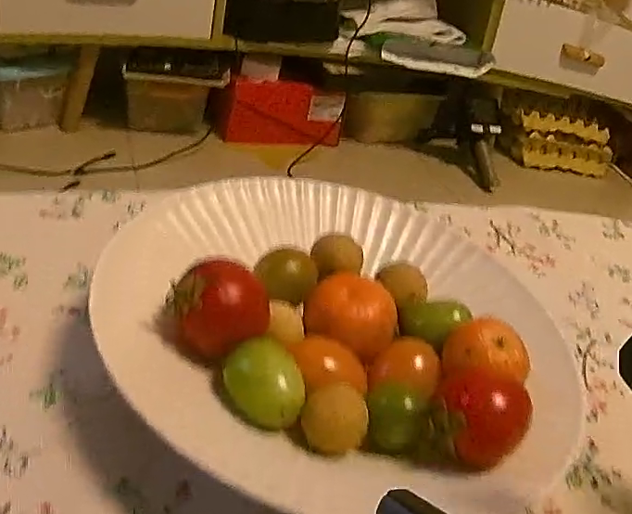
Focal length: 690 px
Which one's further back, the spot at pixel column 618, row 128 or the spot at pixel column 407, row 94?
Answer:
It's the spot at pixel column 618, row 128.
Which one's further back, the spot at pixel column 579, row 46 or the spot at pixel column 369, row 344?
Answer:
It's the spot at pixel column 579, row 46.
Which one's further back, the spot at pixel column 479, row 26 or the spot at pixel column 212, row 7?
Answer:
It's the spot at pixel column 479, row 26.
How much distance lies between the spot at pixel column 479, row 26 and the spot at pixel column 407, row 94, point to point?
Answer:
About 20 cm, straight-line.
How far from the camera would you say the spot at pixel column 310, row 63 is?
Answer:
It's 124 cm away.
